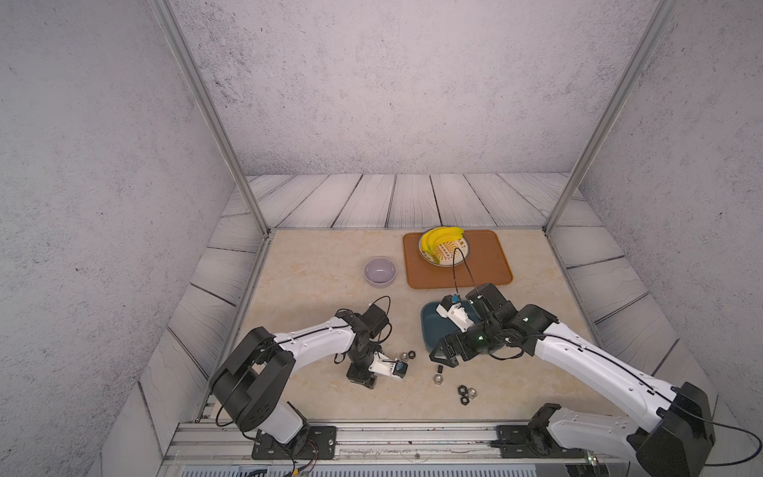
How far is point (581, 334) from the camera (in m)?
0.940
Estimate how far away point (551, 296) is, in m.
1.036
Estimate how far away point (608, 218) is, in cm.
93.7
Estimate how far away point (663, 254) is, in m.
0.748
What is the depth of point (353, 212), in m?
1.212
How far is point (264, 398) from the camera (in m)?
0.436
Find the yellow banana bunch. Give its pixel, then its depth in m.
(430, 238), 1.117 m
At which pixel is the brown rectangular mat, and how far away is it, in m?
(487, 257), 1.122 m
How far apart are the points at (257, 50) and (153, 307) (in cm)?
69.1
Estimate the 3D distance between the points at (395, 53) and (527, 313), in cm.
72.6
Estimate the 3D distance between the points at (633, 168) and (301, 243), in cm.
111.7
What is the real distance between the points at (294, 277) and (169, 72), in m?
0.665
